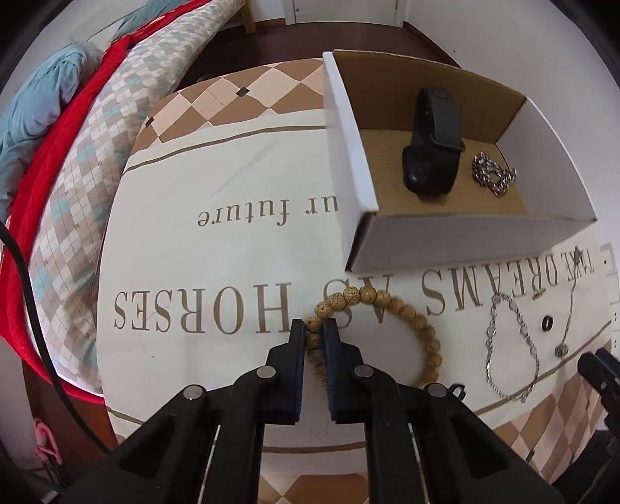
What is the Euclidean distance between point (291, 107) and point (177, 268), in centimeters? 16.5 cm
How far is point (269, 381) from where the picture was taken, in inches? 2.9 in
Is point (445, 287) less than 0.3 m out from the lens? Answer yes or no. Yes
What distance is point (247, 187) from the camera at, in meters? 0.157 m
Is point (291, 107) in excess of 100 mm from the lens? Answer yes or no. Yes
